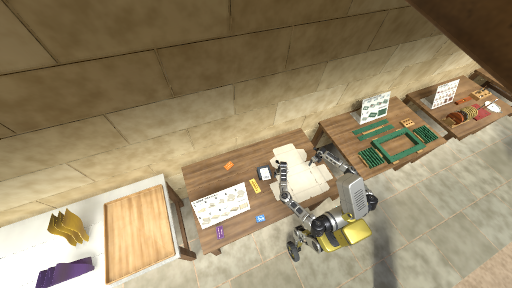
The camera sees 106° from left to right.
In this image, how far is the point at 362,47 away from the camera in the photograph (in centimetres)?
160.0

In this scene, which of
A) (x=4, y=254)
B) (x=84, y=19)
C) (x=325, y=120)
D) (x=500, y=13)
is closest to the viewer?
(x=500, y=13)

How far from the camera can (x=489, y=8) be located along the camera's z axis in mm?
131

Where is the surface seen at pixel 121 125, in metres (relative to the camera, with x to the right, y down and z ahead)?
(-0.862, -0.119, 1.247)

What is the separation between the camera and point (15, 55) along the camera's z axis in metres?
0.782

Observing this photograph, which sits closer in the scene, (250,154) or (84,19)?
(84,19)

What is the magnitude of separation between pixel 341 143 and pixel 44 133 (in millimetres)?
2364

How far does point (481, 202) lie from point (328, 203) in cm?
217.9

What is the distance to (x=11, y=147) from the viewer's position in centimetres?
107.0

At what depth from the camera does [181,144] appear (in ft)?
5.373

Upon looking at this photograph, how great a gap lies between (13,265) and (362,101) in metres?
3.483

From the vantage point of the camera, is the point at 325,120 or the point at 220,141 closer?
the point at 220,141

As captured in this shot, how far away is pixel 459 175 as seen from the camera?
115.13 inches

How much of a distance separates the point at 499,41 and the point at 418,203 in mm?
3356

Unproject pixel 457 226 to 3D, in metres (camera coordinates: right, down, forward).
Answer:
(2.593, 1.062, 2.505)

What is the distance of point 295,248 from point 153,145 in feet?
5.694

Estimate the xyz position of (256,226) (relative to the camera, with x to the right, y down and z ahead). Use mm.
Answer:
(4, 686, 1618)

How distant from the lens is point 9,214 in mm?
1466

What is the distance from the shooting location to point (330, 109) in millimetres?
2219

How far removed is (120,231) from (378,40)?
2596 mm

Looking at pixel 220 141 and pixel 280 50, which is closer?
pixel 280 50

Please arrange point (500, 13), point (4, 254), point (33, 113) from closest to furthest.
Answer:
1. point (500, 13)
2. point (33, 113)
3. point (4, 254)

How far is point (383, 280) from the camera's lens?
2136mm
